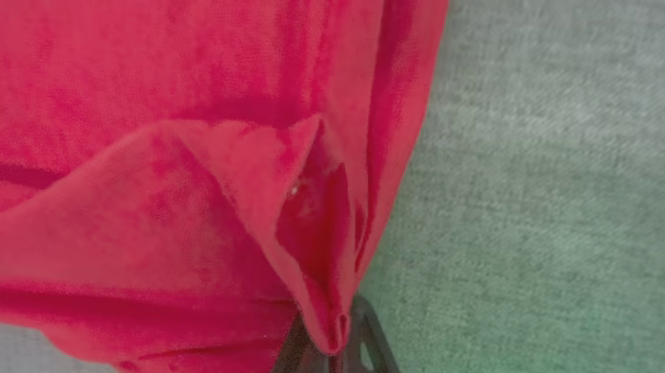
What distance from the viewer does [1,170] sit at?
10.9 centimetres

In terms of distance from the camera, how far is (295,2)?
9.2cm

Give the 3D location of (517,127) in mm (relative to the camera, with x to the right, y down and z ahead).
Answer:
(35, -11, 90)

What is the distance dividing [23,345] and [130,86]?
0.232 ft

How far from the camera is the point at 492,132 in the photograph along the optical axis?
90 millimetres

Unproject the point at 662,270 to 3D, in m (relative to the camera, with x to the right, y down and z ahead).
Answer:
(0.062, 0.016, 0.087)

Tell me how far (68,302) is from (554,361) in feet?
0.349

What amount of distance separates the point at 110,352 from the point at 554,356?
0.095 metres

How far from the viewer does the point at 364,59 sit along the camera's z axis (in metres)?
0.089

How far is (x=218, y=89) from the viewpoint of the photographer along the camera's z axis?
98 mm

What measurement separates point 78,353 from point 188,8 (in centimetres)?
8.1

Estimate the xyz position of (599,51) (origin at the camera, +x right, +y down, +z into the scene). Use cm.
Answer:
(4.8, -2.4, 8.8)

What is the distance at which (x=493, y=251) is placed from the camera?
9.0 centimetres

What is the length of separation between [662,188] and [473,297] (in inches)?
1.56

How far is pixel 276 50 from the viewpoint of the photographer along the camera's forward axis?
0.309 feet

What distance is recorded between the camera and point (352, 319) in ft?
0.284

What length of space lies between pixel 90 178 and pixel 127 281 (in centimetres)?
2.4

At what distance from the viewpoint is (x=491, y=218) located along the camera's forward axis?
9.1 cm
